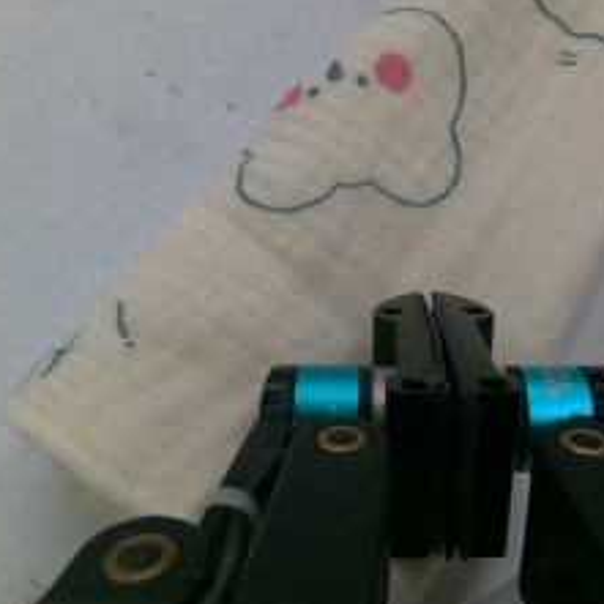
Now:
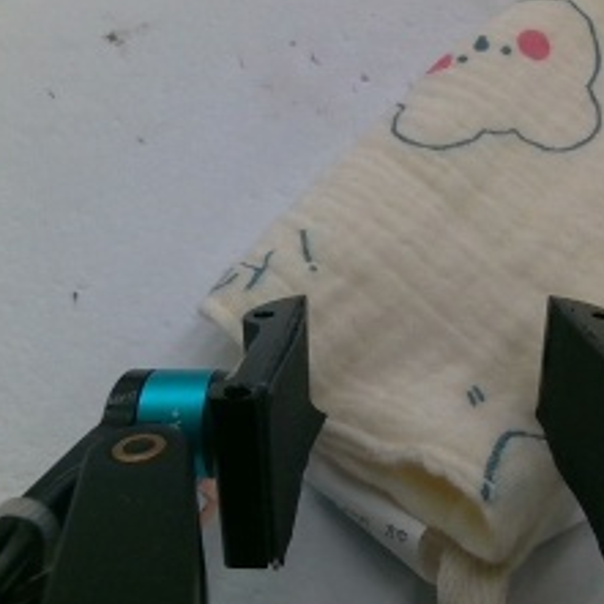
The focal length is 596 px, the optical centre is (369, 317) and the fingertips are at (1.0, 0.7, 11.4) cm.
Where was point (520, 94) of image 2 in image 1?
[378, 136]
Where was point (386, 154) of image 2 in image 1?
[229, 219]
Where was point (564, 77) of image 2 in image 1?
[426, 114]
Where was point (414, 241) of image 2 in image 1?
[258, 311]
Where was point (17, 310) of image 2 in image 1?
out of view
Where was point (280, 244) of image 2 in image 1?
[92, 320]
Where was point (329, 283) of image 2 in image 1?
[151, 358]
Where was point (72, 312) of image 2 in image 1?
out of view
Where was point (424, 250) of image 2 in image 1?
[272, 320]
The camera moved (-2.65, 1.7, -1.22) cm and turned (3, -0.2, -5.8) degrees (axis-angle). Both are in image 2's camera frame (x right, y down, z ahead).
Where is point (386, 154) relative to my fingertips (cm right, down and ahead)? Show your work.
In image 1: (229, 219)
Lens distortion: small
Corrected for the turn = (229, 219) rotated by (-3, 0.2, 5.8) degrees = (241, 237)
Disparity in x = 241 − 386 = -145 px
Pixels from centre = 241 − 369 = -128 px
Depth = (focal length × move right − pixels from centre × move ahead) ÷ disparity = (596 × (-2.65) − (-128) × (-1.22)) ÷ (-145) = (-1579.4 − 156.16) ÷ (-145) = -1735.56 ÷ (-145) = 12.0 cm
Right of the camera = (x − centre x) × depth ÷ focal length = (386 − 369) × 12.0 ÷ 596 = 0.3 cm
Down from the camera = (y − centre y) × depth ÷ focal length = (154 − 317) × 12.0 ÷ 596 = -3.3 cm
From the fingertips = (right, down, depth) − fingertips = (0.3, -3.3, 12.0) − (1.0, 0.7, 11.4) = (-0.7, -4.0, 0.6) cm
Is that point where the fingertips would close? no
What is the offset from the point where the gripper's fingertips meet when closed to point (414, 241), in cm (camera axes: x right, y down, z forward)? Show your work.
In image 1: (258, 311)
Lens distortion: small
Corrected for the turn = (258, 311) rotated by (-3, 0.2, 5.8) degrees = (260, 331)
Disparity in x = 260 − 414 = -154 px
Pixels from centre = 260 − 369 = -109 px
Depth = (focal length × move right − pixels from centre × move ahead) ÷ disparity = (596 × (-2.65) − (-109) × (-1.22)) ÷ (-154) = (-1579.4 − 132.98) ÷ (-154) = -1712.38 ÷ (-154) = 11.1 cm
Right of the camera = (x − centre x) × depth ÷ focal length = (414 − 369) × 11.1 ÷ 596 = 0.8 cm
Down from the camera = (y − centre y) × depth ÷ focal length = (241 − 317) × 11.1 ÷ 596 = -1.4 cm
From the fingertips = (right, down, depth) − fingertips = (0.8, -1.4, 11.1) − (1.0, 0.7, 11.4) = (-0.2, -2.1, -0.3) cm
Is that point where the fingertips would close? no
